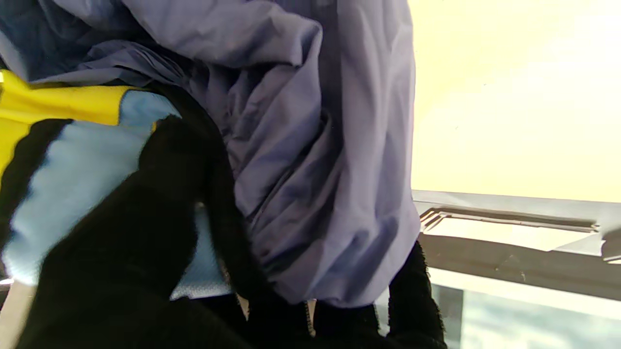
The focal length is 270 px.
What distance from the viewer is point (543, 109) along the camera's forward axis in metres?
0.189

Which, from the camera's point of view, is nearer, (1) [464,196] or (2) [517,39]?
(2) [517,39]

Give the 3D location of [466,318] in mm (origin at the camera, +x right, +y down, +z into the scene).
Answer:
(264, 218, 414)

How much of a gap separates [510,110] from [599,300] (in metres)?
0.391

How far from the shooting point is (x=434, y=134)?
25.2cm

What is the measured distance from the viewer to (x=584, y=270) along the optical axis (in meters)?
0.382

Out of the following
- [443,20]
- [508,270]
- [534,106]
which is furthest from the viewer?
[508,270]

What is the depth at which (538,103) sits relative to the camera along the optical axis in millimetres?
184

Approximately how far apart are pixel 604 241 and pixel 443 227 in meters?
0.208

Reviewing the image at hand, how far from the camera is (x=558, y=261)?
0.396m

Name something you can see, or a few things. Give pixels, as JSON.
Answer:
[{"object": "rain cover", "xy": [311, 160]}, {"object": "backpack", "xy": [73, 164]}]

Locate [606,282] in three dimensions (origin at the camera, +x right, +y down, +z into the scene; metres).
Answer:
(0.439, 0.147, 0.369)

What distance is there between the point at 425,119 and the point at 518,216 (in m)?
0.335

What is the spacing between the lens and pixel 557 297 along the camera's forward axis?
386 millimetres

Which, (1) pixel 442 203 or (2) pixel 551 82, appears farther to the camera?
(1) pixel 442 203

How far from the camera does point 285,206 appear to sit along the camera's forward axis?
0.294 feet

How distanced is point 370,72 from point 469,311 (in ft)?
1.586

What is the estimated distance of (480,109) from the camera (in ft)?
0.655
